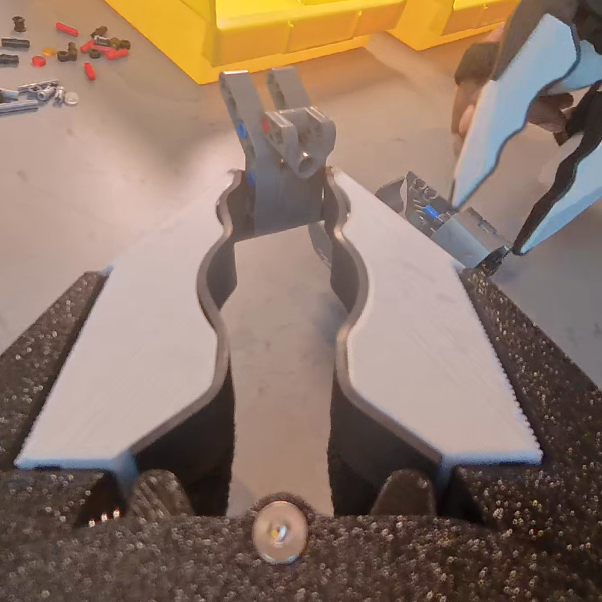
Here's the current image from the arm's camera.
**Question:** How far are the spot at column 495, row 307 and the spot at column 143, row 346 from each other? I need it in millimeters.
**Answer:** roughly 62 mm

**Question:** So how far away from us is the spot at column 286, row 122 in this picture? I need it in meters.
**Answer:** roughly 0.124 m

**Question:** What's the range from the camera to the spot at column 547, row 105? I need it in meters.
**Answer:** roughly 0.263 m

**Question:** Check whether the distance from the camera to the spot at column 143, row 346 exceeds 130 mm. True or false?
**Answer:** false

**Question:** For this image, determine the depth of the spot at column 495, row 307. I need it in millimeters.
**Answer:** roughly 89 mm

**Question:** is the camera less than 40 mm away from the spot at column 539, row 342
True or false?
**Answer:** false

